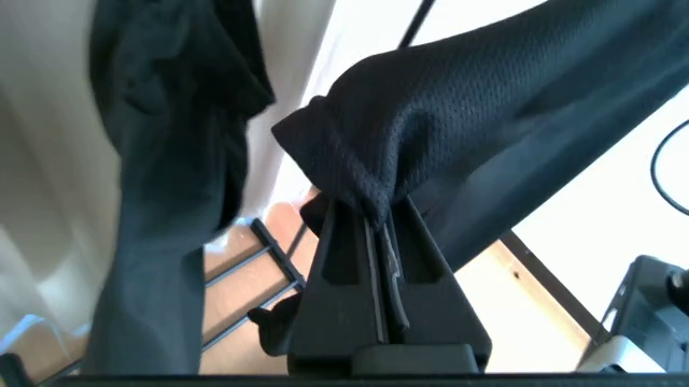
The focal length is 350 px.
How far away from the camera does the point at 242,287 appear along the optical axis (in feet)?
3.880

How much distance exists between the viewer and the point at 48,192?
594 mm

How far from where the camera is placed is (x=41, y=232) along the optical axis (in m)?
0.652

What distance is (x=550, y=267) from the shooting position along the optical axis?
1600mm

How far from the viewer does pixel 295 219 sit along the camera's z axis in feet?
4.563

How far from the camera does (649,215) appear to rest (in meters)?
1.237

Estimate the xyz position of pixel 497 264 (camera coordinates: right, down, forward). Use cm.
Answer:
(73.2, 33.6, 163.4)

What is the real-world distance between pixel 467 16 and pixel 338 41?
0.391 meters

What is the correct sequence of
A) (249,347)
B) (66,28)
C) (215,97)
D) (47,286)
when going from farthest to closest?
(249,347), (47,286), (66,28), (215,97)

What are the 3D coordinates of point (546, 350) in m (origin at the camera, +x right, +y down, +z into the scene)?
(0.862, 0.665, 1.460)

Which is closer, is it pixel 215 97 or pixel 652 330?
pixel 215 97

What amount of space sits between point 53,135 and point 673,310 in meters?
0.949

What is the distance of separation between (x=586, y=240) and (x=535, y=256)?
239 millimetres

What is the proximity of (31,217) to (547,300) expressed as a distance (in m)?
1.865

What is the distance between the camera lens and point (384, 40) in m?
0.814

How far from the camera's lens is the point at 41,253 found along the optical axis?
69.1cm

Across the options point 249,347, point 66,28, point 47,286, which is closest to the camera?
point 66,28

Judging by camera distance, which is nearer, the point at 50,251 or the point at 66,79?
the point at 66,79

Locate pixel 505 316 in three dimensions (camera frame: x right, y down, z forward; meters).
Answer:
(0.703, 0.530, 1.494)

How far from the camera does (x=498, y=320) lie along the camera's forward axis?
1470mm

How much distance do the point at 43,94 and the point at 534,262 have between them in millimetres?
1812

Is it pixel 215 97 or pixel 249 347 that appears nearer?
pixel 215 97

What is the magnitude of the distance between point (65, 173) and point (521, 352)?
5.304ft
